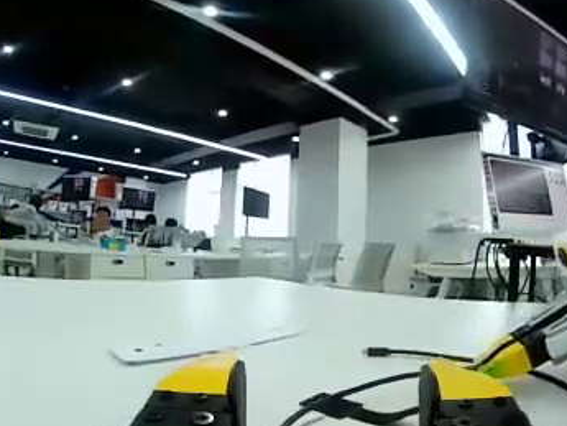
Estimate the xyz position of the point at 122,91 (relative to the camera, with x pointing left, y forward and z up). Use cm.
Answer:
(214.4, 399.1, 153.8)

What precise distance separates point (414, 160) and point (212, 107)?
3.03 meters

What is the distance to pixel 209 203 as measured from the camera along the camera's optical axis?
5967 mm

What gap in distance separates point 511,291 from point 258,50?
279.8 cm

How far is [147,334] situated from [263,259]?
2.04 metres

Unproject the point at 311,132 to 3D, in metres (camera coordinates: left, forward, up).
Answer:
(-0.377, 4.705, 1.111)

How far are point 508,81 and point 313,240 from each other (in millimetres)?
3746

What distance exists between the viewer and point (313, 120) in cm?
484.5

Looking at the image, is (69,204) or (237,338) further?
(69,204)

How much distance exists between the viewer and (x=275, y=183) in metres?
5.94

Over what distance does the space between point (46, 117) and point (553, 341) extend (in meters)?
6.15

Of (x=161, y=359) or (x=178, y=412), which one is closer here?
(x=178, y=412)

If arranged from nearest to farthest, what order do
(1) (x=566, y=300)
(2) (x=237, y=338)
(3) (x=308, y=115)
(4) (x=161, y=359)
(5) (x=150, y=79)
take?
(1) (x=566, y=300), (4) (x=161, y=359), (2) (x=237, y=338), (5) (x=150, y=79), (3) (x=308, y=115)

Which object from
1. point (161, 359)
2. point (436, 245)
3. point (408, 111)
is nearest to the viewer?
point (161, 359)

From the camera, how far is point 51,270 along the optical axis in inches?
121.82

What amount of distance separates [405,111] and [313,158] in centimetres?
140.2

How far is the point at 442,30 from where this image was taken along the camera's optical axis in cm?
211.5

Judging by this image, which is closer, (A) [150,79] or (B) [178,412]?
(B) [178,412]

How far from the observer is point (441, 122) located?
4.47 meters

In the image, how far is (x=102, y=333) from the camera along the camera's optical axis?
40.6 centimetres

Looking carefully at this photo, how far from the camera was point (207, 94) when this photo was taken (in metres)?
4.17

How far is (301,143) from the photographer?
4804 millimetres

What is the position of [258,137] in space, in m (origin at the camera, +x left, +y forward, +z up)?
(0.401, 5.400, 1.186)
